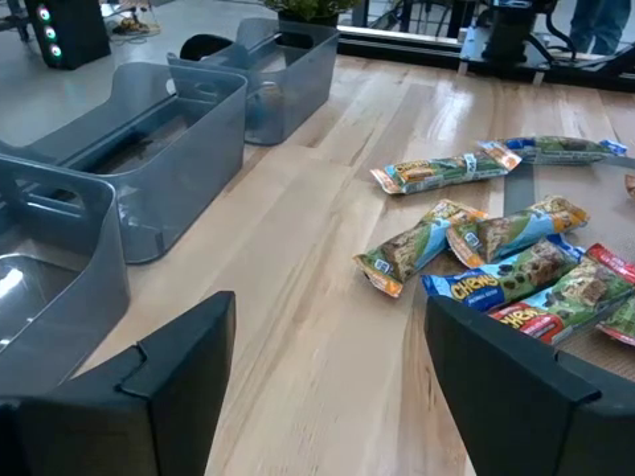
> In this picture, how far from the camera is the surface at (602,351) (centimetres)? A rough figure will do.
27 cm
> Depth to the surface at (195,377), please. (in centimetres) A rough figure will do.
7 cm
> Tell me the distance from the camera to the surface at (416,42). (in centimetres) A rough figure will do.
75 cm
> Let me know whether the surface at (291,271) is farther from the camera than 60 cm. (Y/N)
N
